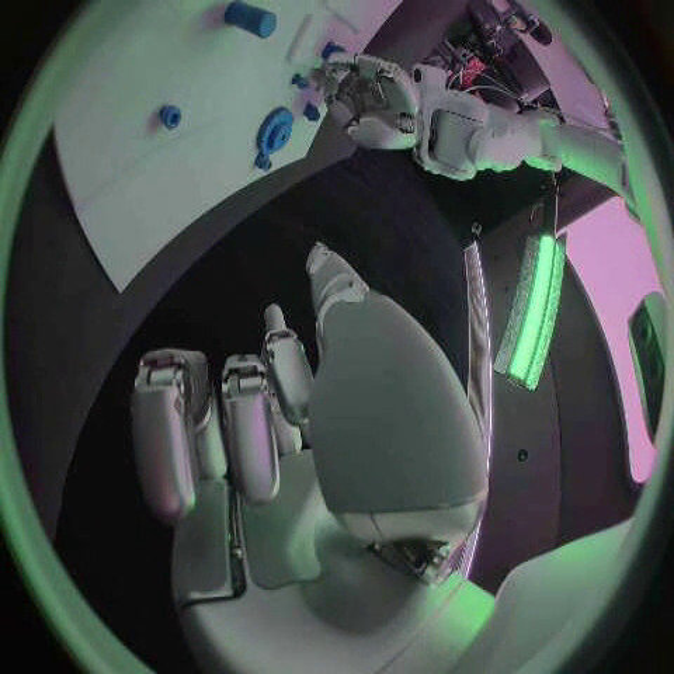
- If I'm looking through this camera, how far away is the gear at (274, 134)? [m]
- about 0.190 m
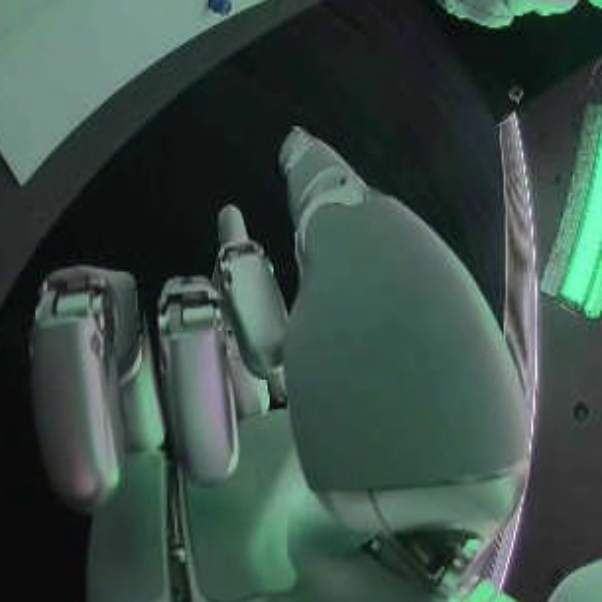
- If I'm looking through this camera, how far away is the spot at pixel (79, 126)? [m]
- about 0.167 m
